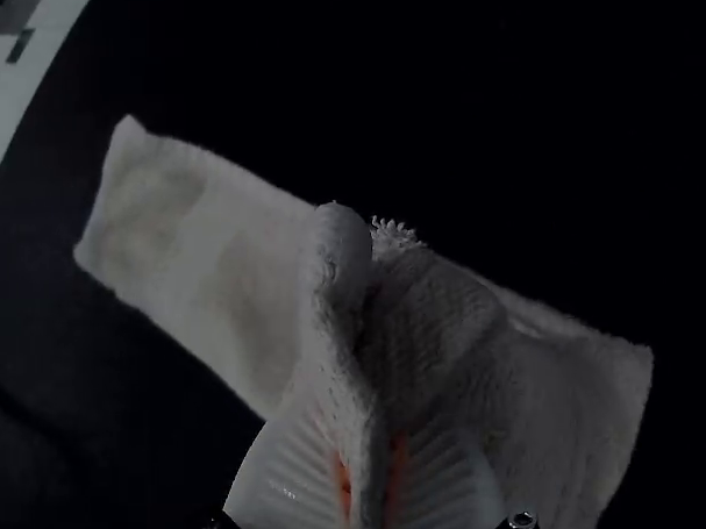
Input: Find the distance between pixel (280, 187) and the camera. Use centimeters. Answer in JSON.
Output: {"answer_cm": 31.6}
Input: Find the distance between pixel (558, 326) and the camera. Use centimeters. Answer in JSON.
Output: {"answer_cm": 22.5}
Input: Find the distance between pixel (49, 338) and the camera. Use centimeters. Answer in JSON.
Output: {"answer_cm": 39.0}
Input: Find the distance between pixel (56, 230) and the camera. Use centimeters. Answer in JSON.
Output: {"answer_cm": 41.9}
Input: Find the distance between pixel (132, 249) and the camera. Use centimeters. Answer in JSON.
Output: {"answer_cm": 35.1}
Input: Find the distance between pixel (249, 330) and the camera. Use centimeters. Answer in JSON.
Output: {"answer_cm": 29.9}
